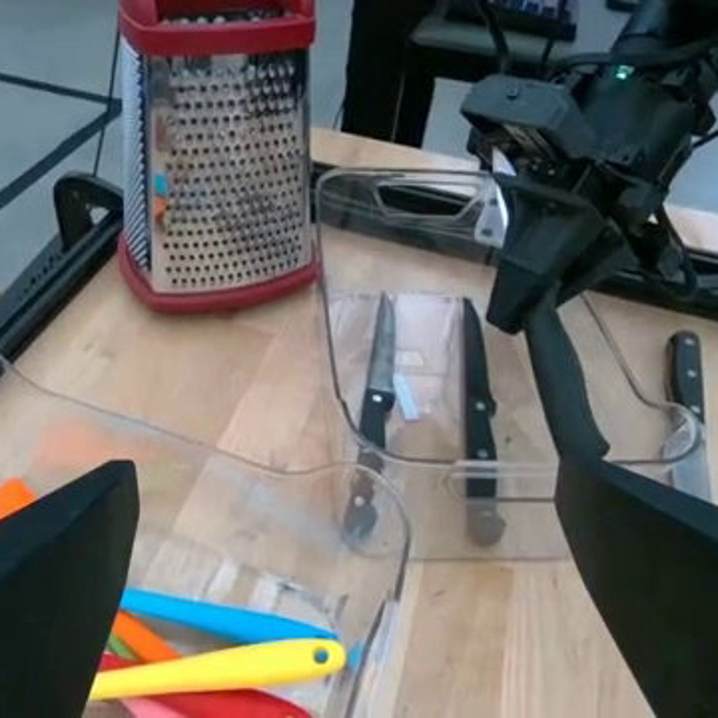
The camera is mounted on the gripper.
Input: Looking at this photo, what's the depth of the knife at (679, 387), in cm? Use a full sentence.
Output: The estimated depth of the knife at (679, 387) from the camera is 44.5 centimeters.
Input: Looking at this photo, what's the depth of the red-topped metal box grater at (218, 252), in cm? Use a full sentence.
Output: The estimated depth of the red-topped metal box grater from the camera is 46.6 centimeters.
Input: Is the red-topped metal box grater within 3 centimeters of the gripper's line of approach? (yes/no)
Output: No.
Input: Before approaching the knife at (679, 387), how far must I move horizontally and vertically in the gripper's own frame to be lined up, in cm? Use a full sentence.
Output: The alignment correction needed for the knife at (679, 387) in the gripper's own frame is 26.4 centimeters to the right and 11.1 centimeters down.
